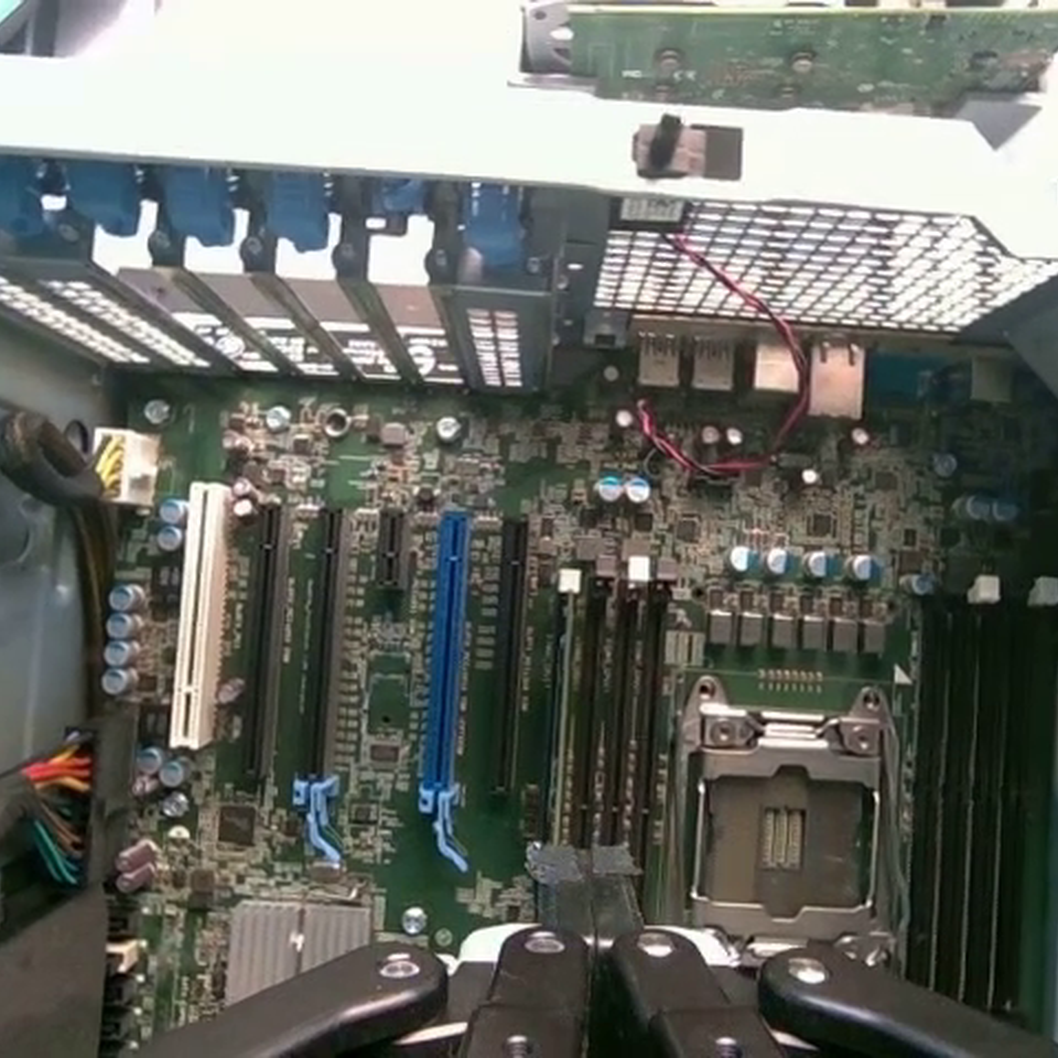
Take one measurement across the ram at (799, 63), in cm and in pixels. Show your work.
Physical size ~ 14.5 cm
Edge pixels: (572, 65), (1048, 61)
Size in the image = sqrt((1048 - 572)**2 + (65 - 61)**2) = 476 px
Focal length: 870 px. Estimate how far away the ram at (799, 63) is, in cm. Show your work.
Depth = focal length * physical size / size in the image = 870 * 14.5 / 476 = 26.5 cm
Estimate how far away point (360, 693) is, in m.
0.294
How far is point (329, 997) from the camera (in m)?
0.080
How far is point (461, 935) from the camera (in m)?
0.289
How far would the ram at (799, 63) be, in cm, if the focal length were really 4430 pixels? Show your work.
Depth = focal length * physical size / size in the image = 4430 * 14.5 / 476 = 134.9 cm
